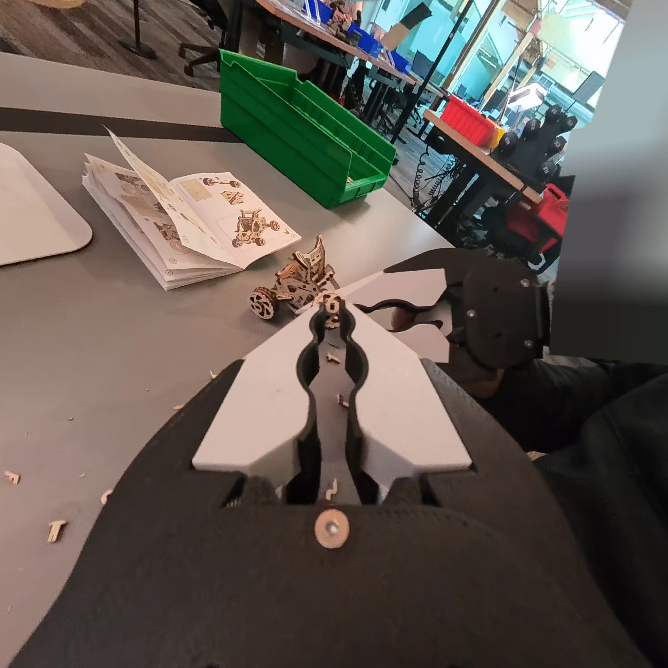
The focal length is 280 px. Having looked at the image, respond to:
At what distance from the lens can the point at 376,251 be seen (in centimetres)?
49.9

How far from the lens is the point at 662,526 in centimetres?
15.2

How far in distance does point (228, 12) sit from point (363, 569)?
10.361 ft

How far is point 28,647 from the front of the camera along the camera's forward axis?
0.040 meters

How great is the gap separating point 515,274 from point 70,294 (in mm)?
335

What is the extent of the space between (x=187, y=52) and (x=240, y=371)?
12.695ft

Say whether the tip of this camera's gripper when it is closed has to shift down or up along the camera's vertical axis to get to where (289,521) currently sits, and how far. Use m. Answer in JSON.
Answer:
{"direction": "down", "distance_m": 0.049}

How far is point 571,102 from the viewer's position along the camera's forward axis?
430.5 cm

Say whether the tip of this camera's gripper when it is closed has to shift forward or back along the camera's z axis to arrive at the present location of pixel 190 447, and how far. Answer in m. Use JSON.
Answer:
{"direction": "back", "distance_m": 0.085}

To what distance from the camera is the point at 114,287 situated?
246 mm

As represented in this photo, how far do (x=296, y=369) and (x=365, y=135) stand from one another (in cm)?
66.4

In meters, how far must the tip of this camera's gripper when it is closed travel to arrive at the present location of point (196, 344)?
0.157

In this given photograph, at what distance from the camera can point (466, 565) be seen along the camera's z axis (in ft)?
0.147

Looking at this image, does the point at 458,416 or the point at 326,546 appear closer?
the point at 326,546

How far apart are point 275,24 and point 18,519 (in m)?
2.635

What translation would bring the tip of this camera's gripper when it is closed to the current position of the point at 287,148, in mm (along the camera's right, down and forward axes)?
(-80, -303, 328)

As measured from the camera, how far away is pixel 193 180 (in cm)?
36.6

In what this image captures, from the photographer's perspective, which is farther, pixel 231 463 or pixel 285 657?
pixel 231 463

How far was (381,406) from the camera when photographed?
7.7 cm

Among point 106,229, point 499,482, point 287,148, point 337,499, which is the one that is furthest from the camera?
point 287,148

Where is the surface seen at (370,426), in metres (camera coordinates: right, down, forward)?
(0.009, 0.024, 0.072)

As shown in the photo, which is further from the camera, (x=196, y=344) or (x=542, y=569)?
(x=196, y=344)

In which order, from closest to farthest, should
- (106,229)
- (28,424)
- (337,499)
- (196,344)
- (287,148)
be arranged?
1. (28,424)
2. (337,499)
3. (196,344)
4. (106,229)
5. (287,148)

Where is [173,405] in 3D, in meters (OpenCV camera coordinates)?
(-0.121, 0.054, 0.211)

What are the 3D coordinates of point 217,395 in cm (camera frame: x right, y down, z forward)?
(-3.4, 1.8, 8.1)

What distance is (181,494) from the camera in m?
0.058

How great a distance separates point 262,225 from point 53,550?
0.333 meters
